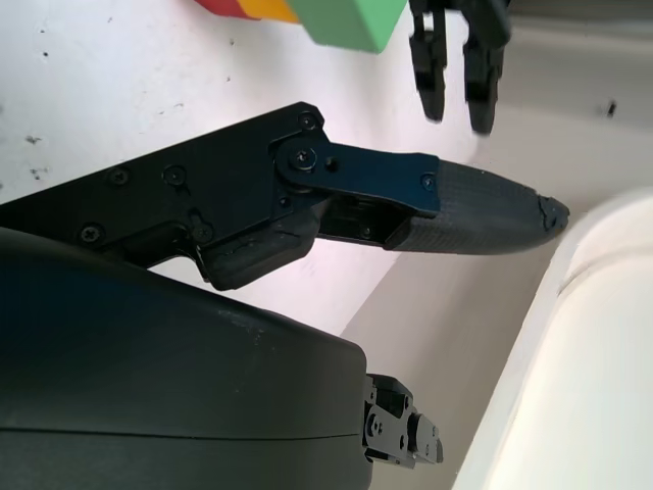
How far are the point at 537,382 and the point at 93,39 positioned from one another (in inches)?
27.86

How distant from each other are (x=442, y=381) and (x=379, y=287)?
200 mm

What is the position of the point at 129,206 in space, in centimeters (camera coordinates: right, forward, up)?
(-3.9, 7.5, 0.7)

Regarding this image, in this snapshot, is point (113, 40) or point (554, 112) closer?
point (113, 40)

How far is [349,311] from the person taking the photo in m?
0.70

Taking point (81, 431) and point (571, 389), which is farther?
point (571, 389)

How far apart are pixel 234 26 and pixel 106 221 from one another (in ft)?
0.94

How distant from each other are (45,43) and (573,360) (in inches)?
30.11

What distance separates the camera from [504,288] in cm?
72.8

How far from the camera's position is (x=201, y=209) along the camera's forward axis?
80 millimetres

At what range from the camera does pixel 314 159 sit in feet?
0.29

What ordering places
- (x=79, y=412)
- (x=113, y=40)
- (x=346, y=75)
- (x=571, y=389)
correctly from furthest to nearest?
(x=571, y=389), (x=346, y=75), (x=113, y=40), (x=79, y=412)

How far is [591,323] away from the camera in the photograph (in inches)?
27.18

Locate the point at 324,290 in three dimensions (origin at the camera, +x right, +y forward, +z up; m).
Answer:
(-0.015, 0.599, -0.066)

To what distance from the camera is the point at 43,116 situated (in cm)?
22.5

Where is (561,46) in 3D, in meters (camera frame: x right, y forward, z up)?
(0.656, 1.151, 0.579)

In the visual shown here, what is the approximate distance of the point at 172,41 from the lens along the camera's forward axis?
27.0cm

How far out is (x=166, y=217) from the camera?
0.252ft

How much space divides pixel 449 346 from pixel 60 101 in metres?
0.62

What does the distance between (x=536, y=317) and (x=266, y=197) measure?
0.65 meters

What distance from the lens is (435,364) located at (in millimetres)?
665

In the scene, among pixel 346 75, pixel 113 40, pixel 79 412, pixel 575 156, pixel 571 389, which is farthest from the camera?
pixel 575 156

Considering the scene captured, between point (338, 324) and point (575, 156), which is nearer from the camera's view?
point (338, 324)
